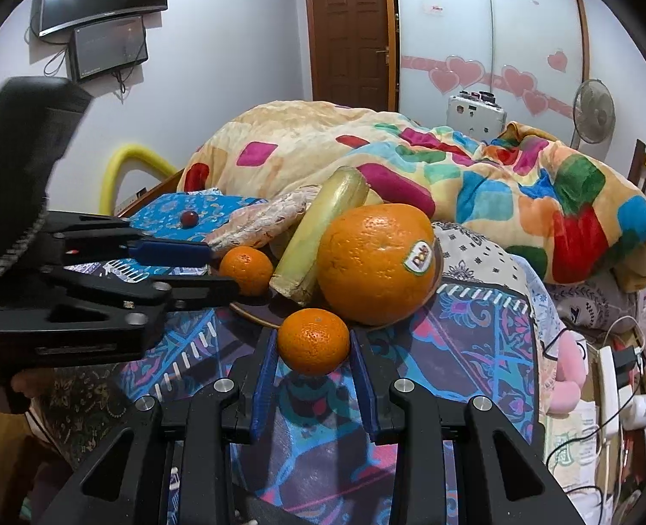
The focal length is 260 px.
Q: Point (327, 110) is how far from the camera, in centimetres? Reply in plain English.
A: Relative to the camera, point (327, 110) sits at a depth of 83.8 cm.
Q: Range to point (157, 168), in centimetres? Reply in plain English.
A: From the lens, point (157, 168) is about 115.6 cm away.
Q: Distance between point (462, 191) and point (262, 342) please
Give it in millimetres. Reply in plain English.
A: The estimated distance from point (262, 342) to point (462, 191) is 469 mm.
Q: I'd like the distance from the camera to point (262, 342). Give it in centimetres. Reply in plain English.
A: Along the camera's viewing axis, point (262, 342) is 10.0 cm out.
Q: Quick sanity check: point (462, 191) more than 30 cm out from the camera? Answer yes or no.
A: yes
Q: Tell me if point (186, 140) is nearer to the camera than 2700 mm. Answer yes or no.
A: yes
